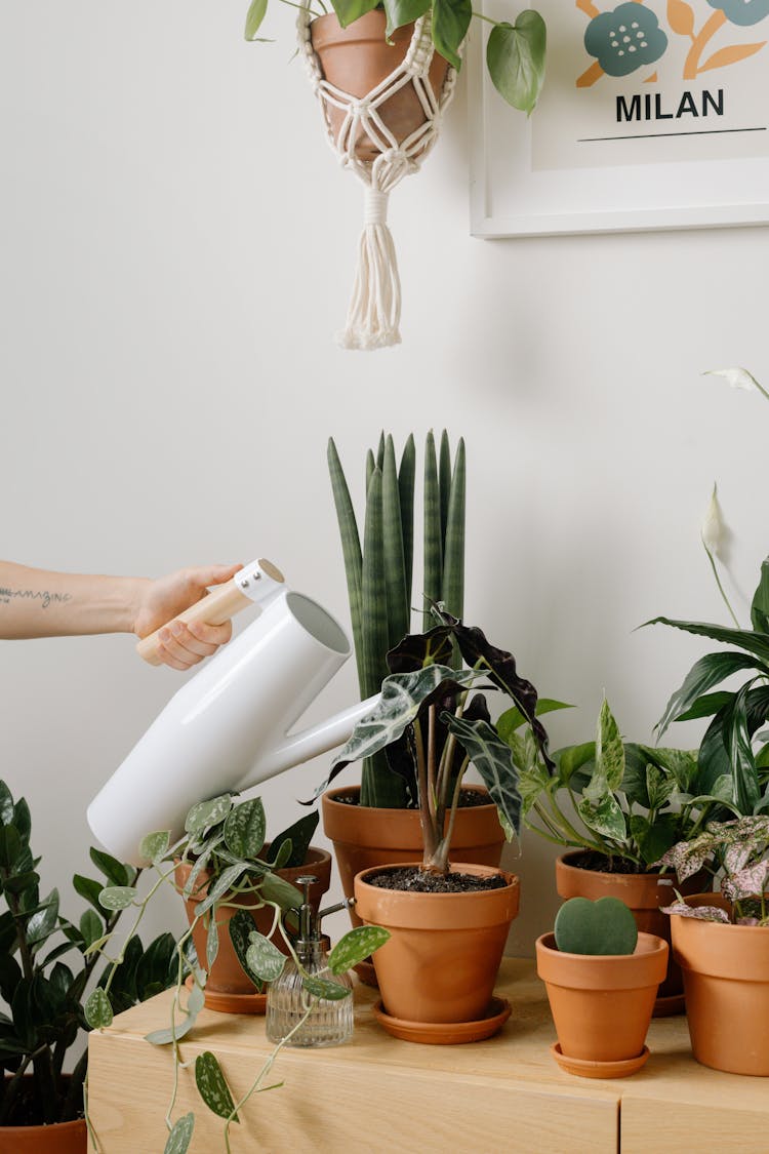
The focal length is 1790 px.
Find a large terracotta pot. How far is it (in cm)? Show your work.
Position in the image: (401, 834)
Opposite edges: (325, 834), (502, 834)
Span in pixels = 502 - 325 = 177 px
Real span ≈ 15.8 cm
Depth = focal length × real span / span in pixels = 1790 × 15.8 / 177 = 159.8 cm
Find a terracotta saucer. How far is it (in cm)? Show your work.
Position in the image: (446, 1028)
Opposite edges: (380, 1025), (507, 1021)
Span in pixels = √((507 - 380)² + (1025 - 1021)²) = 127 px
Real span ≈ 10.1 cm
Depth = focal length × real span / span in pixels = 1790 × 10.1 / 127 = 142.4 cm
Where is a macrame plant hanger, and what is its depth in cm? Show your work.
Position in the image: (377, 172)
Opposite edges: (372, 348), (420, 17)
Span in pixels = √((420 - 372)² + (348 - 17)²) = 334 px
Real span ≈ 31.1 cm
Depth = focal length × real span / span in pixels = 1790 × 31.1 / 334 = 166.7 cm
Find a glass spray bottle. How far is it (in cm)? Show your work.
Position in the image: (299, 998)
Opposite edges: (307, 1045), (312, 877)
Span in pixels = √((312 - 307)² + (1045 - 877)²) = 168 px
Real span ≈ 13.5 cm
Depth = focal length × real span / span in pixels = 1790 × 13.5 / 168 = 143.8 cm
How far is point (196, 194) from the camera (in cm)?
185.6
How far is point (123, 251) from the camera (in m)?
1.89
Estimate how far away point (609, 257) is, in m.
1.71
